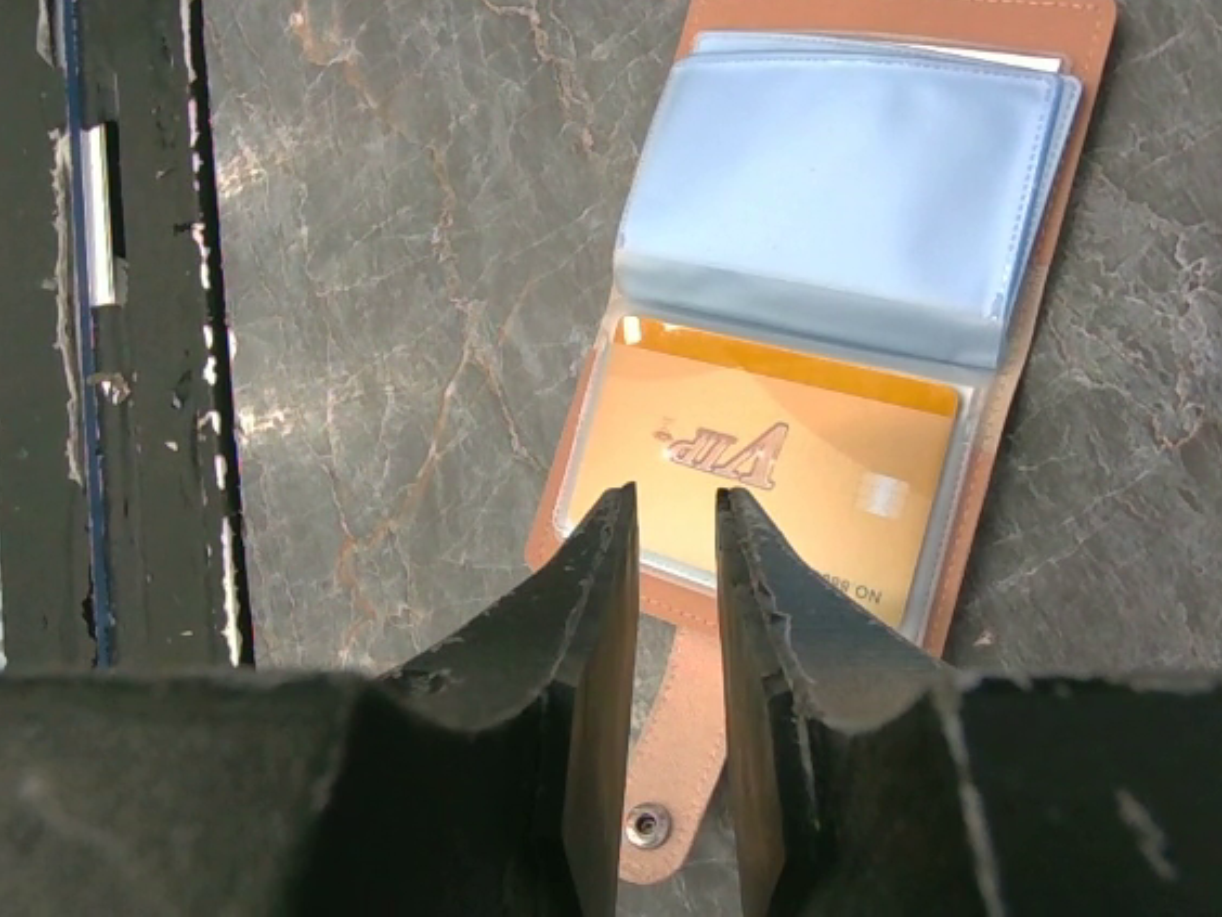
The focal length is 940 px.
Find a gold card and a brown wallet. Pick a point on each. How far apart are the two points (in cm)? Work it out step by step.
Gold card: at (724, 412), depth: about 21.8 cm
Brown wallet: at (1043, 22), depth: about 19.9 cm
Offset across the image: about 10.7 cm
Depth offset = 21.8 - 19.9 = 1.9 cm
Distance = sqrt(offset across the image^2 + depth offset^2) = sqrt(10.7^2 + 1.9^2) = 10.9 cm
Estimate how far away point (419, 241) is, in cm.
27.7
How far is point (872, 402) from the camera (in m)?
0.204
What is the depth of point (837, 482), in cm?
20.5
